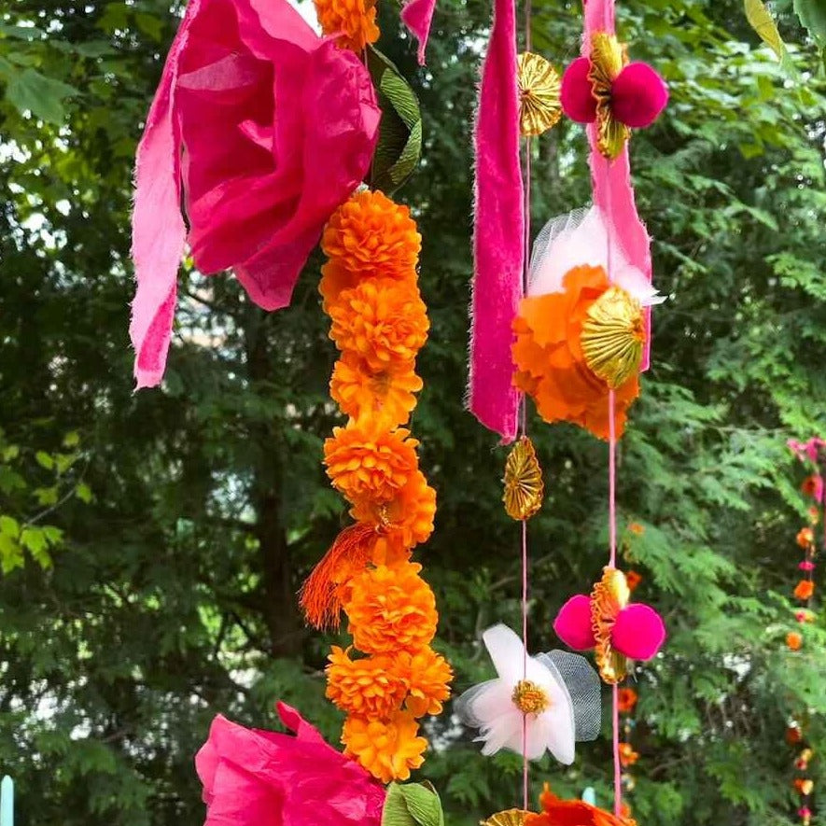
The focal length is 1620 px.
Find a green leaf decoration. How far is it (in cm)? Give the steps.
Position in the image: (395, 125)
Edges: (376, 49), (397, 189)
Span in the image = sqrt((397 - 376)**2 + (189 - 49)**2) = 142 px
Actual span ~ 8.1 cm
Distance = focal length * actual span / span in the image = 1620 * 8.1 / 142 = 92.4 cm
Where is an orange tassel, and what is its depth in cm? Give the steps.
Position in the image: (336, 575)
Edges: (309, 624), (364, 523)
Span in the image = sqrt((364 - 309)**2 + (624 - 523)**2) = 115 px
Actual span ~ 6.5 cm
Distance = focal length * actual span / span in the image = 1620 * 6.5 / 115 = 91.6 cm
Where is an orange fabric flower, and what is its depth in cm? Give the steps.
Position in the image: (567, 357)
Edges: (552, 293), (596, 435)
Span in the image = sqrt((596 - 552)**2 + (435 - 293)**2) = 149 px
Actual span ~ 7.9 cm
Distance = focal length * actual span / span in the image = 1620 * 7.9 / 149 = 85.9 cm
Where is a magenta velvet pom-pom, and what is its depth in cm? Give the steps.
Position in the image: (638, 95)
Edges: (634, 128), (643, 63)
Span in the image = sqrt((643 - 634)**2 + (128 - 63)**2) = 66 px
Actual span ~ 3.4 cm
Distance = focal length * actual span / span in the image = 1620 * 3.4 / 66 = 83.5 cm
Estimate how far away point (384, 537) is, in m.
0.908
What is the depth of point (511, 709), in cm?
98.0
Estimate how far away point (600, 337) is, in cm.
83.4
